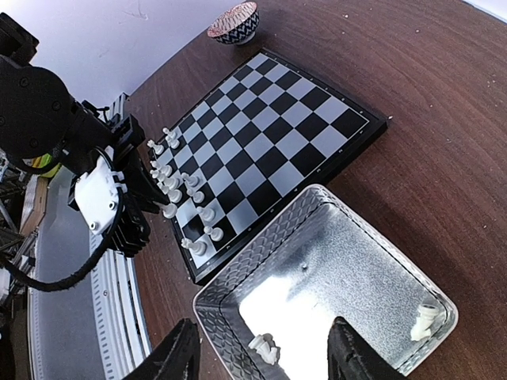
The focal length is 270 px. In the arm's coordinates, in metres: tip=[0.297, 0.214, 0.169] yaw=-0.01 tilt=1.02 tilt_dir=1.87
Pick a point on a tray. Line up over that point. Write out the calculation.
Tray: pixel (319, 265)
Where the gripper would land: (338, 327)
Error right in the picture ≈ -0.014 m
Error up in the picture ≈ 0.061 m
Picture right, in the arm's axes = (cos(yaw), sin(yaw)) = (cos(-0.01), sin(-0.01)) = (1.000, -0.010)
Picture up, in the arm's axes = (-sin(yaw), cos(yaw)) = (0.010, 1.000)
Move = error right × picture right + error up × picture up = -0.014 × (1.000, -0.010) + 0.061 × (0.010, 1.000) = (-0.013, 0.061) m
Target = tip + move = (0.297, 0.214) + (-0.013, 0.061) = (0.284, 0.275) m
Distance to move = √((-0.013)² + 0.061²) = 0.062 m
Lined up to begin with (within 0.02 m)? 0.062 ≥ 0.02, so no
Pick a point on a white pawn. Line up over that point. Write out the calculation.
White pawn: pixel (215, 233)
Where the gripper would land: (338, 327)
Error right in the picture ≈ -0.124 m
Error up in the picture ≈ 0.110 m
Picture right, in the arm's axes = (cos(yaw), sin(yaw)) = (cos(-0.01), sin(-0.01)) = (1.000, -0.010)
Picture up, in the arm's axes = (-sin(yaw), cos(yaw)) = (0.010, 1.000)
Move = error right × picture right + error up × picture up = -0.124 × (1.000, -0.010) + 0.110 × (0.010, 1.000) = (-0.123, 0.111) m
Target = tip + move = (0.297, 0.214) + (-0.123, 0.111) = (0.174, 0.325) m
Distance to move = √((-0.123)² + 0.111²) = 0.166 m
Lined up to begin with (within 0.02 m)? 0.166 ≥ 0.02, so no
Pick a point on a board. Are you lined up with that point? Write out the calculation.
Board: pixel (273, 132)
Where the gripper would land: (338, 327)
Error right in the picture ≈ -0.046 m
Error up in the picture ≈ 0.227 m
Picture right, in the arm's axes = (cos(yaw), sin(yaw)) = (cos(-0.01), sin(-0.01)) = (1.000, -0.010)
Picture up, in the arm's axes = (-sin(yaw), cos(yaw)) = (0.010, 1.000)
Move = error right × picture right + error up × picture up = -0.046 × (1.000, -0.010) + 0.227 × (0.010, 1.000) = (-0.044, 0.227) m
Target = tip + move = (0.297, 0.214) + (-0.044, 0.227) = (0.253, 0.441) m
Distance to move = √((-0.044)² + 0.227²) = 0.231 m
Lined up (within 0.02 m)? 0.231 ≥ 0.02, so no
